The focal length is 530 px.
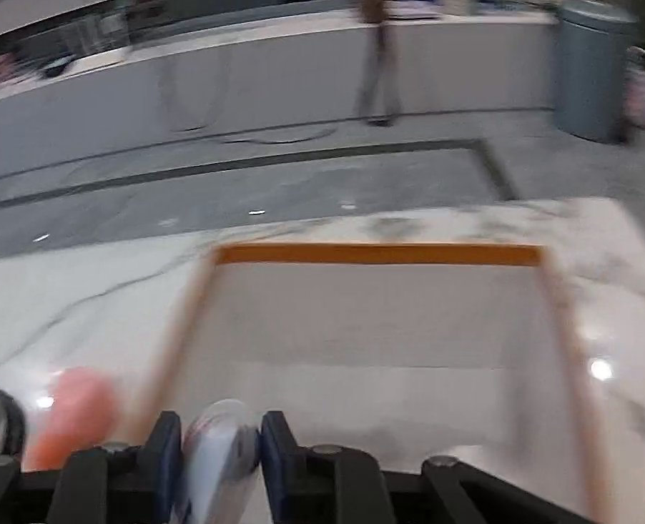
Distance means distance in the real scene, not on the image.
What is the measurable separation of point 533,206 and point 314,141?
1092mm

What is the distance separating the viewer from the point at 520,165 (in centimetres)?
136.0

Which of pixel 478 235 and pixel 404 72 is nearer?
pixel 478 235

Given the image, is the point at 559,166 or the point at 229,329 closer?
the point at 229,329

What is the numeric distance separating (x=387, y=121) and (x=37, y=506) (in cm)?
162.7

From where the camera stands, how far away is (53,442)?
0.32 m

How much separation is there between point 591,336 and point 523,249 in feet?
0.49

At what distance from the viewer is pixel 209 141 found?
1642mm

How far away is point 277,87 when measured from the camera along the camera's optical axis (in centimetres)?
157.1

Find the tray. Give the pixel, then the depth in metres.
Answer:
(381, 253), 0.324 metres

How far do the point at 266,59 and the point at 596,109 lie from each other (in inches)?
38.84

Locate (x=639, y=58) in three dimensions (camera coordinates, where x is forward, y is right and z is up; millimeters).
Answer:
(1427, 1053, 657)

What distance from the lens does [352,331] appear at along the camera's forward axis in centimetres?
36.5

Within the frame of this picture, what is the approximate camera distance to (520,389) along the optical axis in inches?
12.50

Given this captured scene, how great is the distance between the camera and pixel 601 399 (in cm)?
34.7

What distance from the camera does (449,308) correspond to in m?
0.34

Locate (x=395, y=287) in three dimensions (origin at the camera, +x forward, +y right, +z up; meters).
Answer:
(0.336, 0.046, -0.015)

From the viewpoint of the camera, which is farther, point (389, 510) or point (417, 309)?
point (417, 309)
